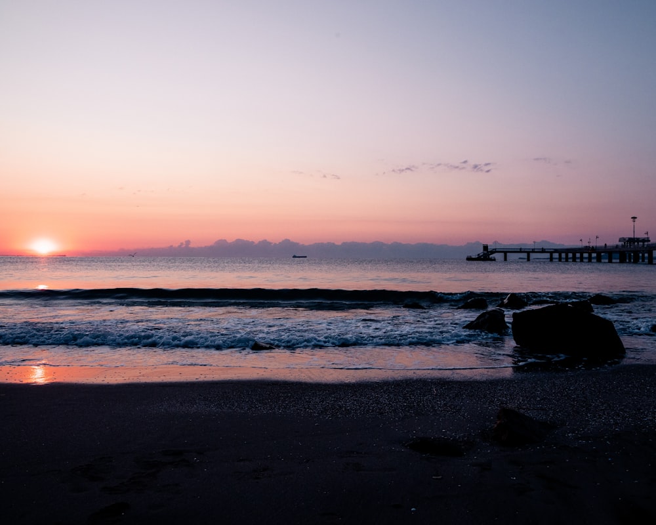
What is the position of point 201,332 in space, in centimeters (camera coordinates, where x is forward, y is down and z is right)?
(1373, 212, -386)

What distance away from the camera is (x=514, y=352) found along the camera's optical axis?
36.3 ft

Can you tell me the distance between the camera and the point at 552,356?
414 inches

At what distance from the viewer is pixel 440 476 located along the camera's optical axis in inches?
163

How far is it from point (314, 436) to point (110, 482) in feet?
7.06

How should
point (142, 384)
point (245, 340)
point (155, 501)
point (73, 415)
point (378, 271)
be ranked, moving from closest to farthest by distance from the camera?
point (155, 501) < point (73, 415) < point (142, 384) < point (245, 340) < point (378, 271)

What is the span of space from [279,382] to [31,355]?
6686 millimetres

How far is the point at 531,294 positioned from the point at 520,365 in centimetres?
2276

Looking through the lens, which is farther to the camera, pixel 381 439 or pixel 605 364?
pixel 605 364

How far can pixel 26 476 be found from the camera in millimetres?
4234

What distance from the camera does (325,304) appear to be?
1039 inches

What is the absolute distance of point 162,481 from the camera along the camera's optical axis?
13.4ft

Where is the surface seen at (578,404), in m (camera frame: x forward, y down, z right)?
(6.46, 2.03, 3.58)

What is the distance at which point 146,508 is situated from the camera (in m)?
3.60

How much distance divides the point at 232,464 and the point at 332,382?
3.59 meters

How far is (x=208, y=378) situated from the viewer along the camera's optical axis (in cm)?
823

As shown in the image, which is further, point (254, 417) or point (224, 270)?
point (224, 270)

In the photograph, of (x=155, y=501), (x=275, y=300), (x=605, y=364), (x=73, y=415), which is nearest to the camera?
(x=155, y=501)

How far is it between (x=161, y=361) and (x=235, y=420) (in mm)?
4819

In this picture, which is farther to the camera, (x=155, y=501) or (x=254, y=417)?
(x=254, y=417)

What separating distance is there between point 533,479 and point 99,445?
445cm

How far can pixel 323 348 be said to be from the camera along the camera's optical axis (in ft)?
38.4

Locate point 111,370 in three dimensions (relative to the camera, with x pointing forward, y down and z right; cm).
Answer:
(896, 214, -429)
